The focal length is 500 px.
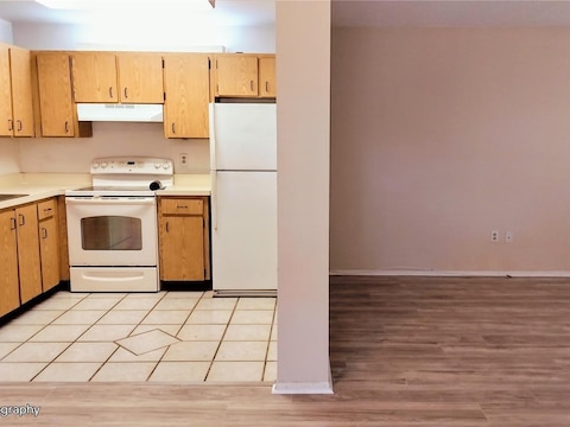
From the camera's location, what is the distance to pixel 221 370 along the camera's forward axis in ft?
9.38

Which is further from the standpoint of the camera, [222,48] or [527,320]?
[222,48]

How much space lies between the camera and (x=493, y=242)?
15.6ft

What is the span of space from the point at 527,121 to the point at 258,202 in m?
2.63

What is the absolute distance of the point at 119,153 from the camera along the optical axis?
16.0 ft

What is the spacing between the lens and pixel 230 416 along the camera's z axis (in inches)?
90.8

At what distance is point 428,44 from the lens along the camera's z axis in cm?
456

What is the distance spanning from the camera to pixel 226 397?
2470 mm

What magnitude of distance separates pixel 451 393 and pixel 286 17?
1.98m

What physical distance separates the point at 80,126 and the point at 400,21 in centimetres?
299

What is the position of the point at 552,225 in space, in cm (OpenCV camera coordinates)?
(256, 12, 468)

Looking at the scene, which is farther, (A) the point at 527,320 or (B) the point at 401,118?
(B) the point at 401,118

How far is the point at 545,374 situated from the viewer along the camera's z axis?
104 inches

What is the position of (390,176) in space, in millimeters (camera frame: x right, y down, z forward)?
(1001, -356, 4745)

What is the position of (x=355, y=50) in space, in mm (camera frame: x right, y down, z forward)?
(652, -1503, 4608)

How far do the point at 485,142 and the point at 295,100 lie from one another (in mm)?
2941

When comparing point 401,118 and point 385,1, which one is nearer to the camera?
point 385,1

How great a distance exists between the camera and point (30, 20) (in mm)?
4587

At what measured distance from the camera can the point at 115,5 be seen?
3.78 metres

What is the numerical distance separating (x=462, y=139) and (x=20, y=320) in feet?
13.0

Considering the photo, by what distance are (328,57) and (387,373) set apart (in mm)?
1674
